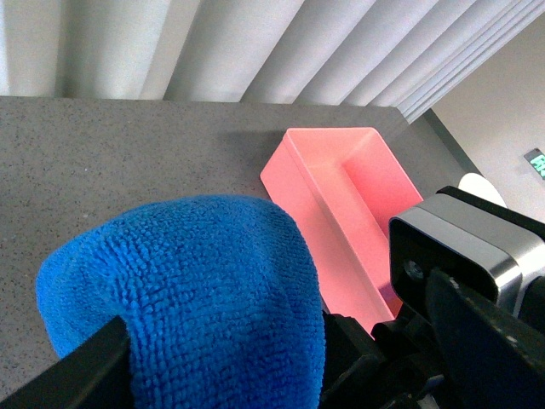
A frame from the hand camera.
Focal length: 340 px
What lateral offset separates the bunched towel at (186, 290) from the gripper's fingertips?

It comes to 3.0 centimeters to the left.

